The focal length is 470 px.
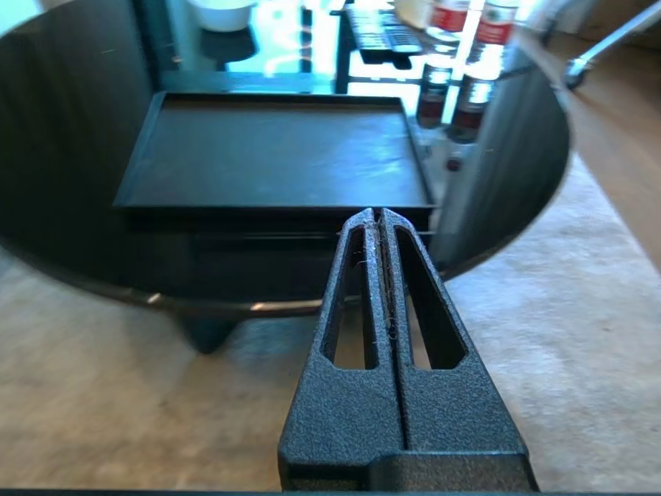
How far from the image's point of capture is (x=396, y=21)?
937 millimetres

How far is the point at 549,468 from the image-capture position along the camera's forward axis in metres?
0.776

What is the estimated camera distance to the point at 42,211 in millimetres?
514

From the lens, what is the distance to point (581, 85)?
5.932 ft

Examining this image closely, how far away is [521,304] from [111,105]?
86.4 centimetres

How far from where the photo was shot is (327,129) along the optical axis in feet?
2.120

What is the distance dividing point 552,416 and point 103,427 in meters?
0.782

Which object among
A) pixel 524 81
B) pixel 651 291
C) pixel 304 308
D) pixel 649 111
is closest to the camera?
pixel 304 308

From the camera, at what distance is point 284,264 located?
0.480 m

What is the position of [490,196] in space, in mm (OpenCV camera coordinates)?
(194, -62, 571)

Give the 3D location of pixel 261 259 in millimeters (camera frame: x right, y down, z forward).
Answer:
(-70, 13, 484)

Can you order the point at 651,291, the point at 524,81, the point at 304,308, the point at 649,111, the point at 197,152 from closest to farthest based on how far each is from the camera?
1. the point at 304,308
2. the point at 197,152
3. the point at 524,81
4. the point at 651,291
5. the point at 649,111

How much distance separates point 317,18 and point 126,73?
392mm

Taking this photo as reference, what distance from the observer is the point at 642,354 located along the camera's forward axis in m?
0.941

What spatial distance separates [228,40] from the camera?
0.839m

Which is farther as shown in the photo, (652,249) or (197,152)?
(652,249)

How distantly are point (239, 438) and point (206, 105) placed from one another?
0.535 meters

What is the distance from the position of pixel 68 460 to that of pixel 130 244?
475 millimetres

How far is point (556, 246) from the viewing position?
3.746ft

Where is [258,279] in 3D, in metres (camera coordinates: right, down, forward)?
(-0.071, 0.032, 0.463)

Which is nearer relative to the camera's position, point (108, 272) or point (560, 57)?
point (108, 272)

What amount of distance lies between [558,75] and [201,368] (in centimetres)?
178.5

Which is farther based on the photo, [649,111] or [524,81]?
[649,111]
